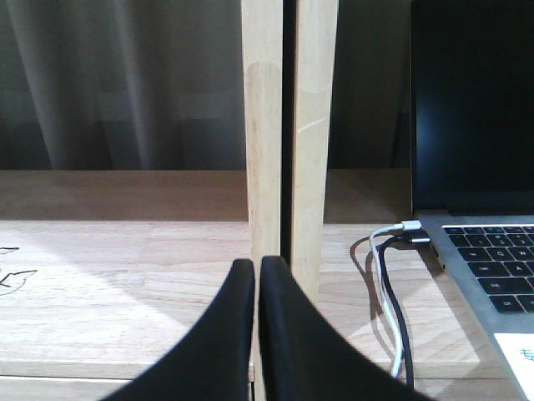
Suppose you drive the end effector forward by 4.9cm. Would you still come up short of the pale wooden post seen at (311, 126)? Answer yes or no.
yes
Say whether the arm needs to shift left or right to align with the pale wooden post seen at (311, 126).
Right for the pale wooden post seen at (311, 126).
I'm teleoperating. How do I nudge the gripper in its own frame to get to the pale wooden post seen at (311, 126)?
The gripper should go 2.8cm to the right, 2.3cm up and 10.1cm forward.
